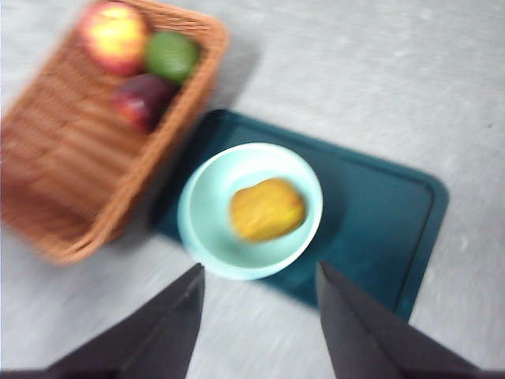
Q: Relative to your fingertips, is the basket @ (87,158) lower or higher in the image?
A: Higher.
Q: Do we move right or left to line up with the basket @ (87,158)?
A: Left.
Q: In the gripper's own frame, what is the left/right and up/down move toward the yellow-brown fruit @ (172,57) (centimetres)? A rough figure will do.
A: Left 9 centimetres and up 7 centimetres.
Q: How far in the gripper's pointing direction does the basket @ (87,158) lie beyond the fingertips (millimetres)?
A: 293 millimetres.
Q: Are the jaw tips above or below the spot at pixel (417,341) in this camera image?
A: Above.
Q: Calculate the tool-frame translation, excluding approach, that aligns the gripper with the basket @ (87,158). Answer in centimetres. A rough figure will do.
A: Left 20 centimetres and down 4 centimetres.
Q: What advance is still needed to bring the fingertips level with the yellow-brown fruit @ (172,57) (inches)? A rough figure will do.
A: 11 inches.
